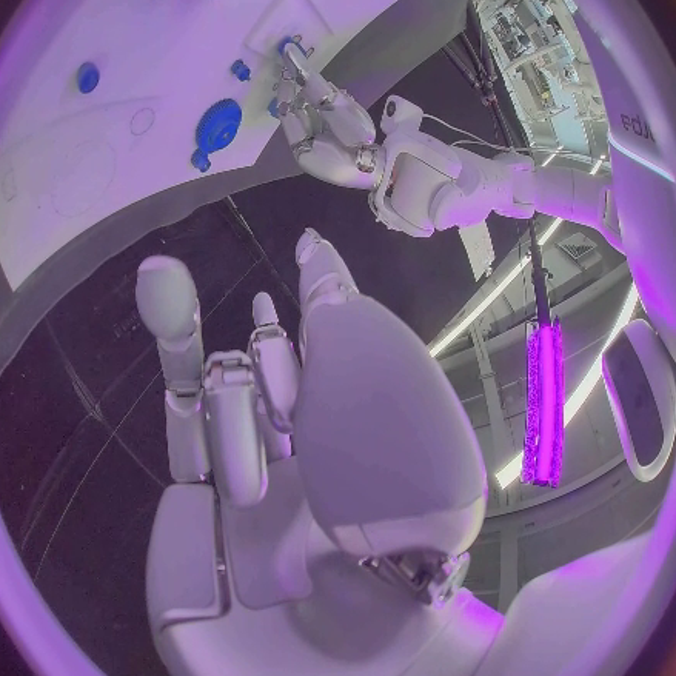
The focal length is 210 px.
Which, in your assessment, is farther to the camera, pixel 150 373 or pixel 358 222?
pixel 358 222

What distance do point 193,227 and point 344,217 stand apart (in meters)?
0.687

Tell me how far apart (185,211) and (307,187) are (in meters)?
0.748

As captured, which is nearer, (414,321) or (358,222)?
(358,222)

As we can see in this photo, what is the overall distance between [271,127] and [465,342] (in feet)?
10.460

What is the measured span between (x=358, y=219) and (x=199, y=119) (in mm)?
899

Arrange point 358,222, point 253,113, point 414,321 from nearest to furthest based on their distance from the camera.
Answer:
point 253,113 → point 358,222 → point 414,321

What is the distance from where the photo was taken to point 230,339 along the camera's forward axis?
749 mm

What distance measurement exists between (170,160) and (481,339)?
3125 millimetres

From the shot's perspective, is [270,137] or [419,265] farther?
[419,265]

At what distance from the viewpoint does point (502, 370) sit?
2387 millimetres

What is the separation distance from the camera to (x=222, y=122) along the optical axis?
157 mm

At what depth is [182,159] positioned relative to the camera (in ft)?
0.545

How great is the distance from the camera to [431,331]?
120.0 centimetres

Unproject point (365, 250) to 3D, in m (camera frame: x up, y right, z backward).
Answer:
(0.356, 0.143, -1.010)

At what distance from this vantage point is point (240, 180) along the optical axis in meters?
0.350

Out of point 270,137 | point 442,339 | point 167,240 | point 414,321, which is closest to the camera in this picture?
point 270,137

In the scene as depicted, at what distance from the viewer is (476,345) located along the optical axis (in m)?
2.429

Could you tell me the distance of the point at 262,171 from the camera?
1.296 ft

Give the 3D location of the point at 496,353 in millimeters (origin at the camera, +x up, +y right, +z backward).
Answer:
(-200, 2358, -2576)

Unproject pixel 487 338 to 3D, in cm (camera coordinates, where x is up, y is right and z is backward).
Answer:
(-1.8, 239.7, -284.6)

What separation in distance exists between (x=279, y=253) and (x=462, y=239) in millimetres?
1024

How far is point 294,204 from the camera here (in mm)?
902
